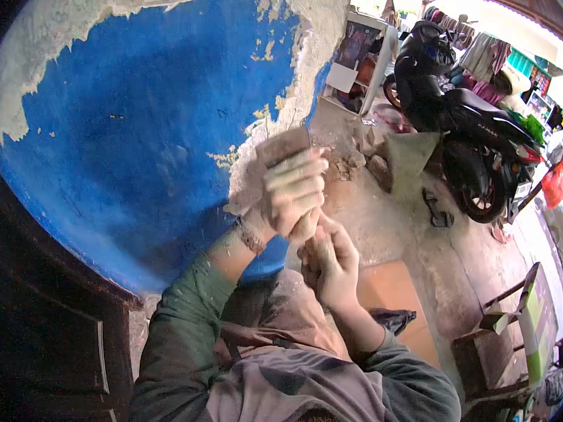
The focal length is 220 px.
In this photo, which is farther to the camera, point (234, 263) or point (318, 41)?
point (234, 263)

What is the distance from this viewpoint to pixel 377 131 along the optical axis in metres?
1.294

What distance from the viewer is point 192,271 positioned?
28.0cm

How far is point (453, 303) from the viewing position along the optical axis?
789mm

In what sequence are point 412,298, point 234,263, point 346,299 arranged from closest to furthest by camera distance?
point 346,299 → point 234,263 → point 412,298

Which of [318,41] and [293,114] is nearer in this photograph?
[318,41]

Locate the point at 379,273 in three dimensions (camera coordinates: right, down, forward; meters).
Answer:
(0.445, 0.292, 0.890)

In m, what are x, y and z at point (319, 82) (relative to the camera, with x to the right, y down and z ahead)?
(0.042, -0.146, 0.212)

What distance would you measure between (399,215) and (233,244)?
1.105 m

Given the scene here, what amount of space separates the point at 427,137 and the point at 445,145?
182 mm

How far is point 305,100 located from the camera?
0.755 feet

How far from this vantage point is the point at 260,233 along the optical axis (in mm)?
291

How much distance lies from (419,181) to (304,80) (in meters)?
1.291

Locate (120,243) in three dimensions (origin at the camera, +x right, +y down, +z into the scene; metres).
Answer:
(-0.372, 0.078, 0.394)

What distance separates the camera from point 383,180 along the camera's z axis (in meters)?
1.169

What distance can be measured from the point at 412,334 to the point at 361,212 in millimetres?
667

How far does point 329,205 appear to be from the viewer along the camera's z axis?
104.5 centimetres

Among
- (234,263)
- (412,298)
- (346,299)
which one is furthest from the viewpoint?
(412,298)

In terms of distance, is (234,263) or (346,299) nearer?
(346,299)

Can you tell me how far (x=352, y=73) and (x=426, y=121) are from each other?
2.438 feet

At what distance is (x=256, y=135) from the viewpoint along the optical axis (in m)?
0.263

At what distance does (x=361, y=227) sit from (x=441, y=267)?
1.844 feet

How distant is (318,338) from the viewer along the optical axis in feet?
1.583
